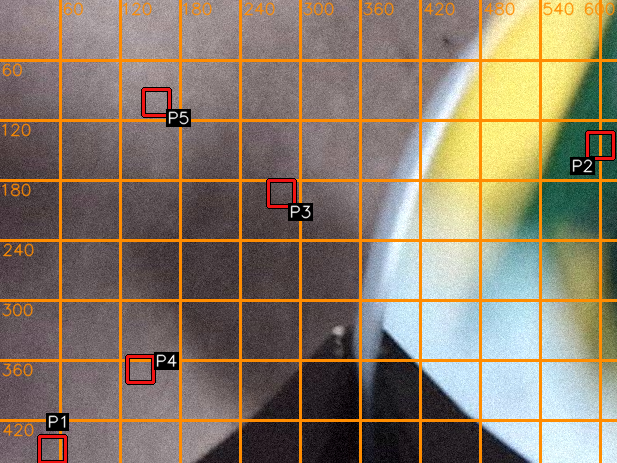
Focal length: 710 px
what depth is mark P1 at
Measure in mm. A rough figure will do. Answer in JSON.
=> {"result_mm": 237}
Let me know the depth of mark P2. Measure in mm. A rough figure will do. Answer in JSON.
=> {"result_mm": 168}
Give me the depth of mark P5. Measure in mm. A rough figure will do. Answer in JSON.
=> {"result_mm": 279}
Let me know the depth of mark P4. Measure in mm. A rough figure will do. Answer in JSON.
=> {"result_mm": 251}
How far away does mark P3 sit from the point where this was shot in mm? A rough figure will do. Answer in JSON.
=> {"result_mm": 285}
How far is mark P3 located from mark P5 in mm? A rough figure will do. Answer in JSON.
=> {"result_mm": 59}
